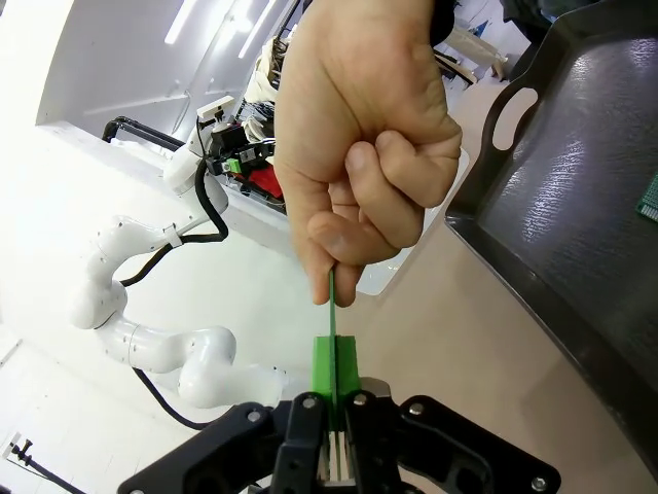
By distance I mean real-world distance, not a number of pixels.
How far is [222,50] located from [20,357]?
3.896 meters

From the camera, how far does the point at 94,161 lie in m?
1.575

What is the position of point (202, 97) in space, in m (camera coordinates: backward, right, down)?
(-4.123, -1.613, -1.941)

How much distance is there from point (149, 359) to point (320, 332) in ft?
4.246

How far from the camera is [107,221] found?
765mm

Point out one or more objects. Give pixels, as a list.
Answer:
- PCB (332, 298)

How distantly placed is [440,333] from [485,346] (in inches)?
3.56

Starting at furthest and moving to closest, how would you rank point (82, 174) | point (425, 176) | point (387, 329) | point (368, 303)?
point (82, 174)
point (368, 303)
point (387, 329)
point (425, 176)

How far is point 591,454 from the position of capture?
0.561 feet

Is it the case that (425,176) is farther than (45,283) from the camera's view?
No

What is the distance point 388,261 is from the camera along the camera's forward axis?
618mm

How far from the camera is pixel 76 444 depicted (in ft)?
7.071

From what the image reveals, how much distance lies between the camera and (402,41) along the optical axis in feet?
0.458

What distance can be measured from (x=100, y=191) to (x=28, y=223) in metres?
0.623

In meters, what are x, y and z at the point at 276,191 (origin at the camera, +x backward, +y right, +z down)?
(-2.041, -0.317, -0.351)

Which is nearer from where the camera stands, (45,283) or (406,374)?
(406,374)

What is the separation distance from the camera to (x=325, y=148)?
6.76 inches

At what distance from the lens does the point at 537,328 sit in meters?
0.279
